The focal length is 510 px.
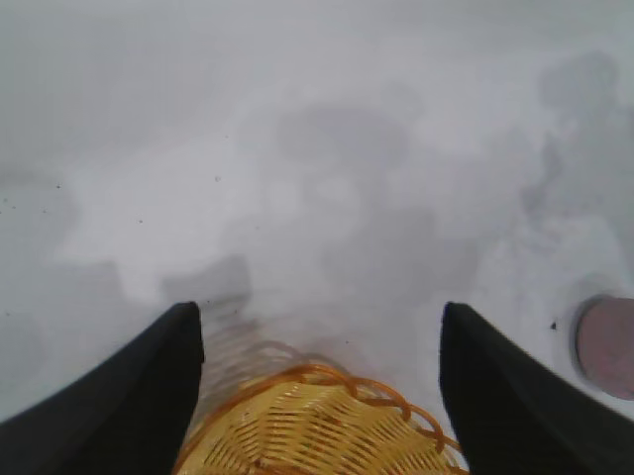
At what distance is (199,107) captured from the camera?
248 mm

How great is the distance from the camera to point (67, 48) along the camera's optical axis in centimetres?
22.4

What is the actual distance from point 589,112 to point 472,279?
168 millimetres

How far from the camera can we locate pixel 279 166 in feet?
0.87

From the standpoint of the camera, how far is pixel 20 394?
208 millimetres

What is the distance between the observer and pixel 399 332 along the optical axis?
0.946 ft

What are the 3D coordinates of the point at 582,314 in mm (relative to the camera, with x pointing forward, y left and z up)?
(357, -180, -62)

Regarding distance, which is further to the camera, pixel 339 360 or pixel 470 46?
pixel 470 46

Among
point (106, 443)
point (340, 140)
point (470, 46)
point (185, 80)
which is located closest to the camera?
point (106, 443)

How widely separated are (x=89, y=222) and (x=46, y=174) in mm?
26

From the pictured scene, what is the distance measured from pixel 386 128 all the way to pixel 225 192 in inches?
4.08

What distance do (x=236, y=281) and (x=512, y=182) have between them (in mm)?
197

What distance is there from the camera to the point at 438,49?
317 mm

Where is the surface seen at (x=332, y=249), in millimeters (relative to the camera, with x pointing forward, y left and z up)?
(274, -5, -14)

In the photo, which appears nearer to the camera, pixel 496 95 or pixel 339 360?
pixel 339 360

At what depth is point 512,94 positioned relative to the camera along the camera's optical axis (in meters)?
0.34

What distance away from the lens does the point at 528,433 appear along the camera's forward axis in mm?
77

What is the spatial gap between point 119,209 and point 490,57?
0.819 feet

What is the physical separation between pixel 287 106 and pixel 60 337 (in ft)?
0.50

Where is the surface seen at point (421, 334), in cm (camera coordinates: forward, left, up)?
(29.4, -5.6, -6.4)

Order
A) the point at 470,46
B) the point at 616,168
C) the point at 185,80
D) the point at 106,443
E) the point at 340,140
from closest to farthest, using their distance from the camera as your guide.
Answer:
the point at 106,443, the point at 185,80, the point at 340,140, the point at 470,46, the point at 616,168

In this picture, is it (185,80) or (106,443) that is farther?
(185,80)

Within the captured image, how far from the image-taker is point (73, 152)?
22.2 centimetres
